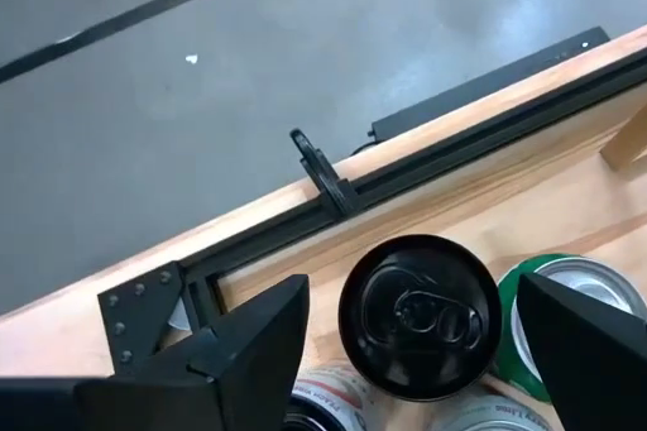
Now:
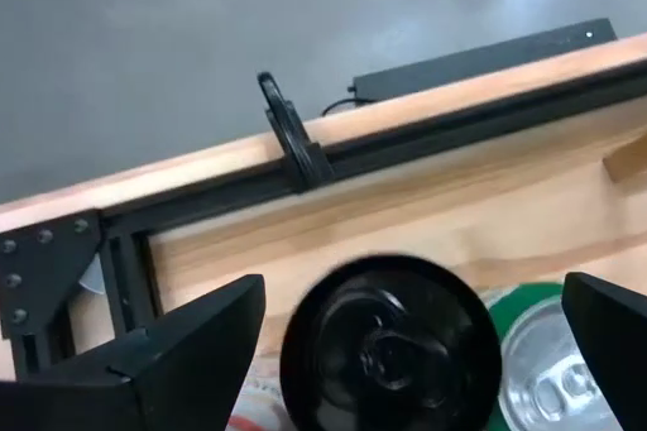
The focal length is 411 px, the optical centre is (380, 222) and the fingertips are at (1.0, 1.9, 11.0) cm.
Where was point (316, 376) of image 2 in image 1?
[365, 332]
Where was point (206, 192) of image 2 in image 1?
[260, 235]
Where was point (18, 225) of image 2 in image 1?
[118, 283]
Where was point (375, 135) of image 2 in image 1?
[393, 165]
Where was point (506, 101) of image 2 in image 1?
[501, 117]
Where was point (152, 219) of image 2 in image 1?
[220, 263]
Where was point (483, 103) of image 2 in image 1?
[480, 122]
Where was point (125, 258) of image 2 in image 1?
[202, 298]
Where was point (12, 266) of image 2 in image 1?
[116, 316]
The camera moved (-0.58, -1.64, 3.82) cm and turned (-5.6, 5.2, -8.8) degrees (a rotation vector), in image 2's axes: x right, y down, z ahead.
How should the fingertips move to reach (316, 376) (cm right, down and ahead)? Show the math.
Same point in image 1: (365, 332)
Lens distortion: small
Without the rotation = (365, 332) rotated by (5.6, -5.2, 8.8) degrees = (315, 284)
Parallax in y = 284 - 376 = -92 px
Pixels from centre = 284 - 222 = 62 px
Depth = (focal length * move down - pixels from centre * move ahead) / parallax = (411 * (-1.64) - 62 * 3.82) / (-92) = (-674.04 - 236.84) / (-92) = -910.88 / (-92) = 9.9 cm
Right of the camera = (x - centre x) * depth / focal length = (316 - 380) * 9.9 / 411 = -1.5 cm
Down from the camera = (y - centre y) * depth / focal length = (376 - 222) * 9.9 / 411 = 3.7 cm
Offset = (right, down, depth) - fingertips = (-1.5, 3.7, 9.9) - (1.0, 1.9, 11.0) = (-2.5, 1.8, -1.1) cm
Would the fingertips close on that exact spot? maybe
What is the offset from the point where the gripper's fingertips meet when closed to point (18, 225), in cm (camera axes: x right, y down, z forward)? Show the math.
Same point in image 1: (118, 283)
Lens distortion: small
Without the rotation = (118, 283) rotated by (5.6, -5.2, 8.8) degrees = (60, 199)
Parallax in x = 60 - 18 = 42 px
Pixels from centre = 60 - 380 = -320 px
Depth = (focal length * move right - pixels from centre * move ahead) / parallax = (411 * (-0.58) - (-320) * 3.82) / 42 = (-238.38 - (-1222.4)) / 42 = 984.02 / 42 = 23.4 cm
Right of the camera ≈ -20.9 cm
Down from the camera ≈ 0.2 cm
Offset = (right, down, depth) - fingertips = (-20.9, 0.2, 23.4) - (1.0, 1.9, 11.0) = (-21.9, -1.7, 12.4) cm
Would the fingertips close on that exact spot? no
